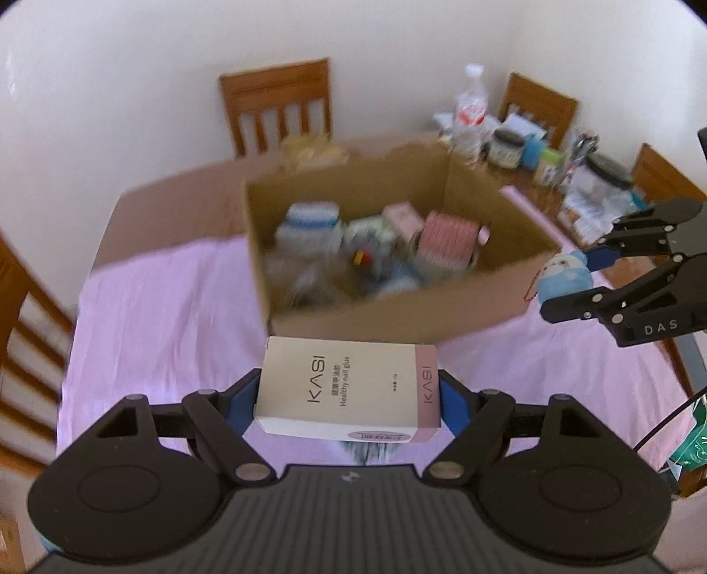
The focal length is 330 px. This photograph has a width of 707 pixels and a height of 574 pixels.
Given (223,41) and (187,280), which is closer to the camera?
(187,280)

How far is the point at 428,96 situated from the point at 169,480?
144.4 centimetres

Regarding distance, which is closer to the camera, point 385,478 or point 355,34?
point 385,478

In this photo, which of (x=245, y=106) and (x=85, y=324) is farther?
(x=245, y=106)

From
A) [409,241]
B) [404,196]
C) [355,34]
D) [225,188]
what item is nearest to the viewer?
[409,241]

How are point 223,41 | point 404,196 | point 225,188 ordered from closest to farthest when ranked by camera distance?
point 404,196, point 225,188, point 223,41

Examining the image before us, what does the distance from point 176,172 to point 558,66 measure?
155.1 centimetres

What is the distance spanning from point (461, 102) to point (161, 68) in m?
0.92

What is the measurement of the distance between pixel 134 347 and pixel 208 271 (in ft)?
0.45

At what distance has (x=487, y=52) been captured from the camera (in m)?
1.03

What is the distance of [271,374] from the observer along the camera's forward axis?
5.20 inches

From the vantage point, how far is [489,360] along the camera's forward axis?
0.31 m

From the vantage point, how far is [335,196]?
40.0 centimetres

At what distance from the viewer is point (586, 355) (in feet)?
1.02

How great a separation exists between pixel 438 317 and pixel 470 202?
211mm

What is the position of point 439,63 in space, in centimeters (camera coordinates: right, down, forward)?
(36.4, -95.3, 104.2)

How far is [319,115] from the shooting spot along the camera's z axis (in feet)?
3.43

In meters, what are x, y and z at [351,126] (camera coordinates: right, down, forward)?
(0.008, -0.668, 1.148)

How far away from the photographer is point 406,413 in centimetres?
11.7

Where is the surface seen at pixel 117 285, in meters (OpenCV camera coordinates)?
(-0.325, -0.018, 0.378)

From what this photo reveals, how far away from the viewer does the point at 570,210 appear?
0.46 meters

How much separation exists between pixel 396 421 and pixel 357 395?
1.9 centimetres

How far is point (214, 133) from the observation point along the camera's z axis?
0.98 m
